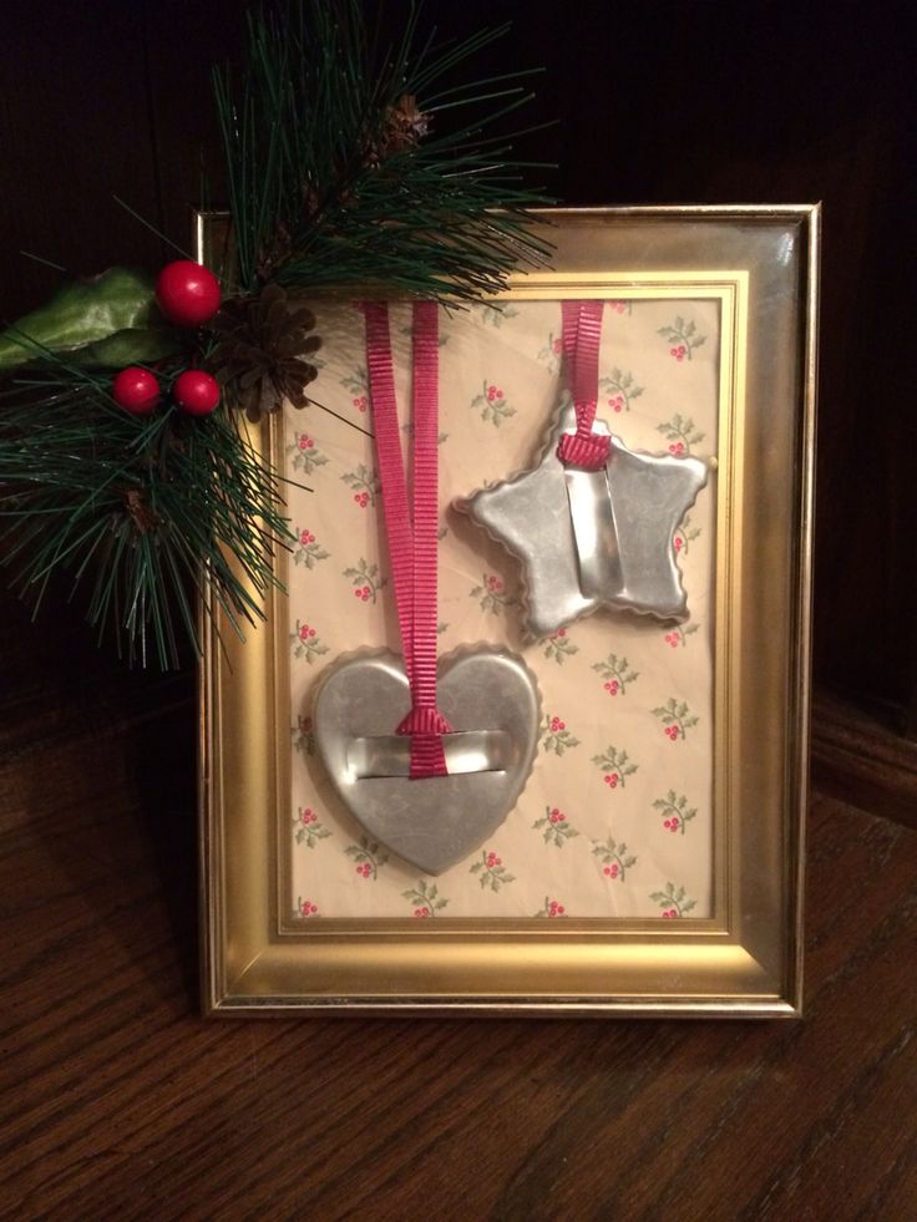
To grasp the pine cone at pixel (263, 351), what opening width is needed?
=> 2.7cm
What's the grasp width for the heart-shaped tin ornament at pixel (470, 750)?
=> 6.1cm
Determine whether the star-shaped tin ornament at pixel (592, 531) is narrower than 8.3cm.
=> Yes
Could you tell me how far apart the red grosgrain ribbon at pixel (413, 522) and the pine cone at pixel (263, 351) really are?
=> 6.5cm
